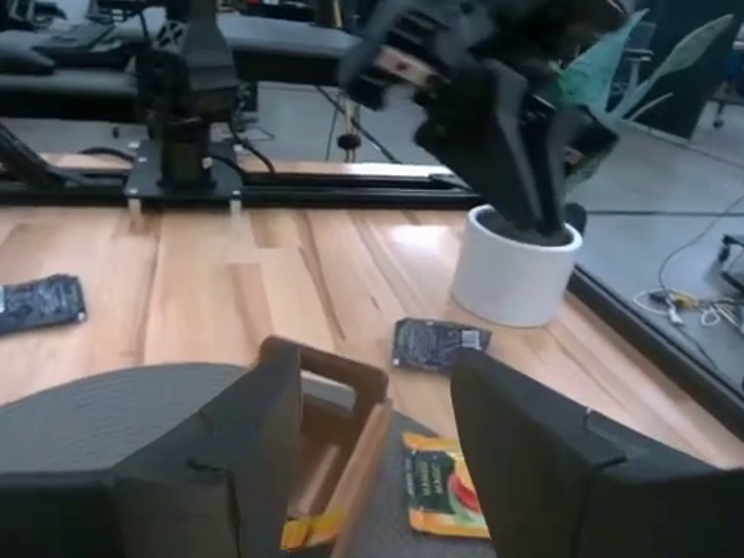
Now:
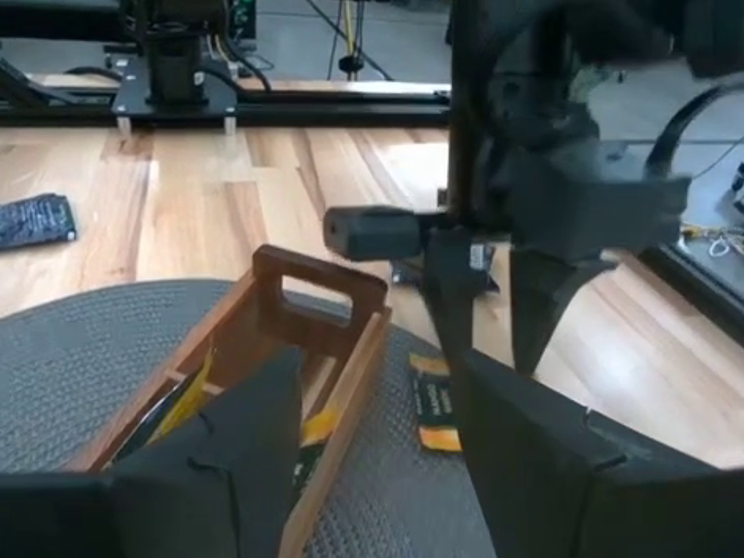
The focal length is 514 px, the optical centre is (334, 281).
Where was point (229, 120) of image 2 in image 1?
[235, 203]
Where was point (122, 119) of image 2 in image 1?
[133, 200]
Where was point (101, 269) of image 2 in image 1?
[110, 352]
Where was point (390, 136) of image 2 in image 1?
[389, 218]
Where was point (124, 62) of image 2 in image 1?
[135, 144]
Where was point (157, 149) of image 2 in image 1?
[165, 230]
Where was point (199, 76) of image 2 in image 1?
[208, 161]
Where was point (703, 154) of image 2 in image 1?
[689, 225]
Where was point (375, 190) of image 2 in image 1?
[374, 273]
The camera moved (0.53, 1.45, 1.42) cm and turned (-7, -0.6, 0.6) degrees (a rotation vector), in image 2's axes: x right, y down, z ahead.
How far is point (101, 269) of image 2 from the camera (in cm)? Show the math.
Same point in image 1: (110, 352)
Lens distortion: small
With the camera's turn undone = (110, 352) rotated by (7, 0.6, -0.6) degrees = (119, 291)
Shift in y = 291 - 269 = 22 px
Pixels from centre = 291 - 281 = 10 px
Depth = (focal length * move down - pixels from centre * move ahead) / shift = (514 * 1.45 - 10 * 1.42) / 22 = (745.3 - 14.2) / 22 = 731.1 / 22 = 33.2 cm
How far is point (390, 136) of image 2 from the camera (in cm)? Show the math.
Same point in image 1: (389, 218)
Lens distortion: small
With the camera's turn undone = (389, 218) rotated by (7, 0.6, -0.6) degrees = (395, 152)
Shift in y = 152 - 136 = 16 px
Pixels from centre = 152 - 281 = -129 px
Depth = (focal length * move down - pixels from centre * move ahead) / shift = (514 * 1.45 - (-129) * 1.42) / 16 = (745.3 - (-183.18)) / 16 = 928.48 / 16 = 58.0 cm
